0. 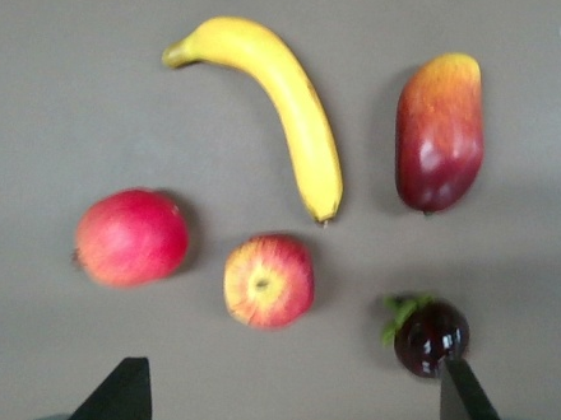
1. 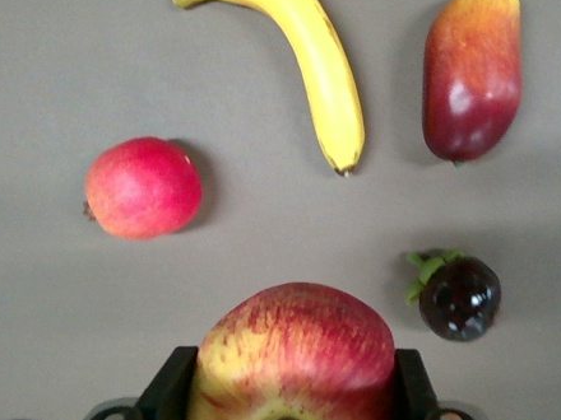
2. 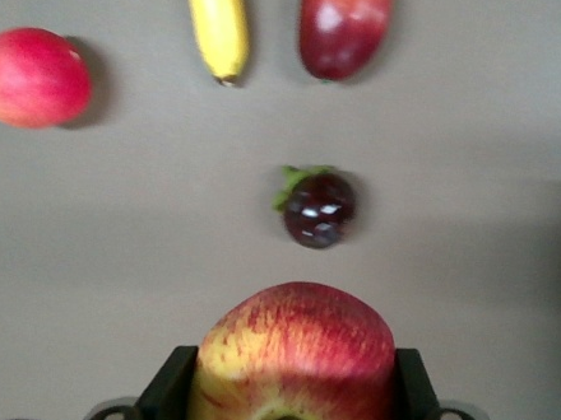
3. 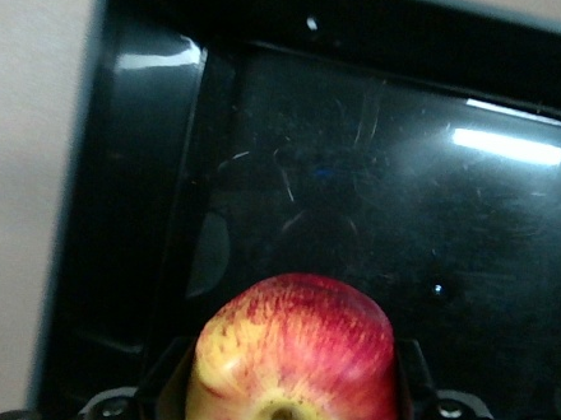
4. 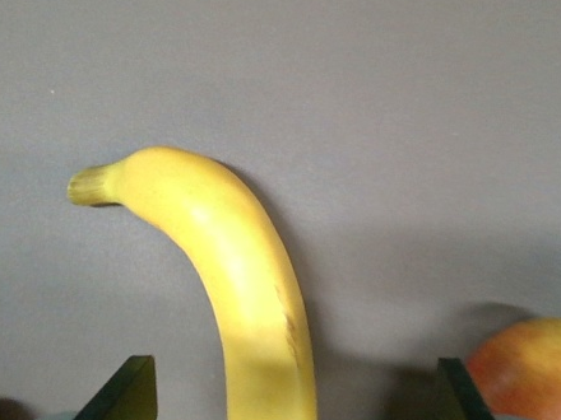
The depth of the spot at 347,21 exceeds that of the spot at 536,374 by 6.7 cm.
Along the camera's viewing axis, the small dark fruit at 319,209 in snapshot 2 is 36.1 cm out.
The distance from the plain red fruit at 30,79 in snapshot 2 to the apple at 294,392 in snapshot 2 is 32.3 cm.
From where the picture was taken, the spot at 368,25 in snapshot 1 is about 36.3 cm away.
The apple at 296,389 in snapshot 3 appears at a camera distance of 13.6 cm.
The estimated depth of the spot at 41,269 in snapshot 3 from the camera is 28.8 cm.
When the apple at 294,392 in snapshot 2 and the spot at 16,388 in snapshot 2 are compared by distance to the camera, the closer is the apple at 294,392 in snapshot 2.
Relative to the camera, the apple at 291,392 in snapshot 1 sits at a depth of 13.7 cm.
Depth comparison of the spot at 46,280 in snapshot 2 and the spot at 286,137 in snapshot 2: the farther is the spot at 46,280 in snapshot 2.
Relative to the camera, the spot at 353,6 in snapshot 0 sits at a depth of 39.6 cm.
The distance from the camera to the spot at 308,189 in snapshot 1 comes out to 38.8 cm.
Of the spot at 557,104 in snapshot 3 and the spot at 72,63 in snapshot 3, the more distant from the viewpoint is the spot at 72,63 in snapshot 3.
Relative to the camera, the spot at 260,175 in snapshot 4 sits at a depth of 23.8 cm.
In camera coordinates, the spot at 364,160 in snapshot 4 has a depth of 22.8 cm.
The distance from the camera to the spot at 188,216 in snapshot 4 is 20.8 cm.
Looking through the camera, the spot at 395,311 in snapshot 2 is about 42.2 cm away.
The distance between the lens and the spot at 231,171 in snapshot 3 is 26.8 cm.
